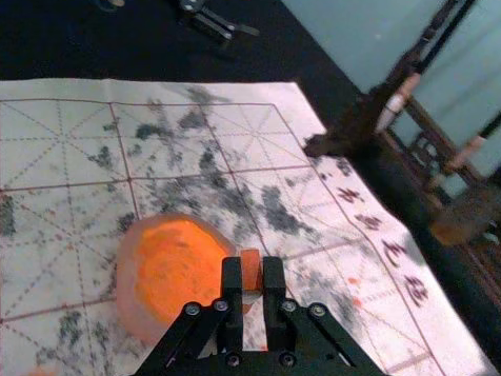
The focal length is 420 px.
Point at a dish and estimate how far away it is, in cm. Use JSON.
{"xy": [132, 308], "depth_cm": 26.4}
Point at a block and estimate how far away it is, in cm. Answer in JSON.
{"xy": [251, 270], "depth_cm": 15.5}
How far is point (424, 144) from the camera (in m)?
0.377
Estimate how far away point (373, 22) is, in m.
0.580
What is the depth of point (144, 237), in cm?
30.4
